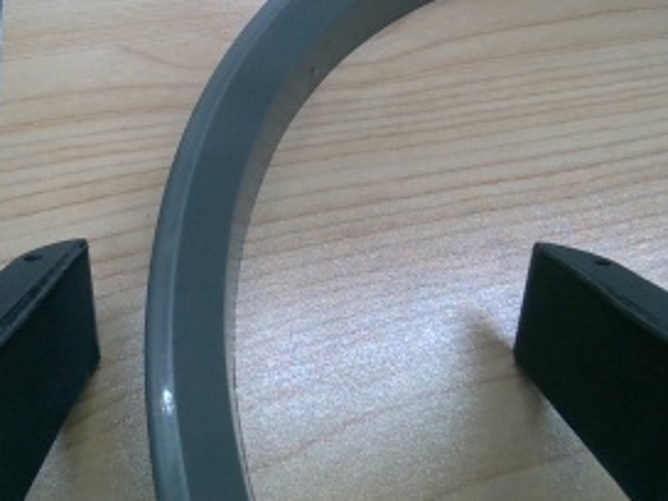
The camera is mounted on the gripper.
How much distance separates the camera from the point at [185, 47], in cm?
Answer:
That's 13.8 cm.
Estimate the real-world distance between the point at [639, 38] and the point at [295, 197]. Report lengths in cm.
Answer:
About 10.9 cm apart.
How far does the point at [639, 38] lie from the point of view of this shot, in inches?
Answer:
About 6.2 in.
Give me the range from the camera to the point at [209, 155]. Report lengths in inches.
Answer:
The depth is 4.0 in.
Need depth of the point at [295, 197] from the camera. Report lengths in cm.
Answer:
Somewhere near 12.0 cm.
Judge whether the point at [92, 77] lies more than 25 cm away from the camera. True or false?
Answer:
False.
